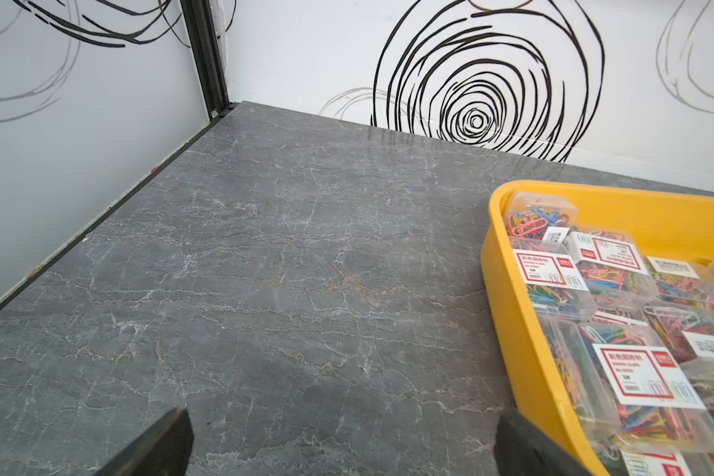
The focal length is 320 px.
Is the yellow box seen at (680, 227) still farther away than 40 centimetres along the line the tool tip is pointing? no
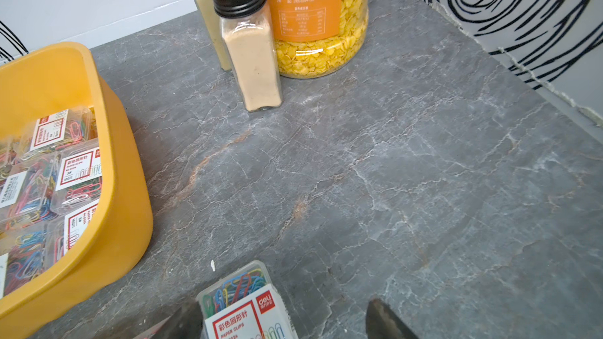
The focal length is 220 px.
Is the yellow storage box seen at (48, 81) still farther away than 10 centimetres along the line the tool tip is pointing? yes
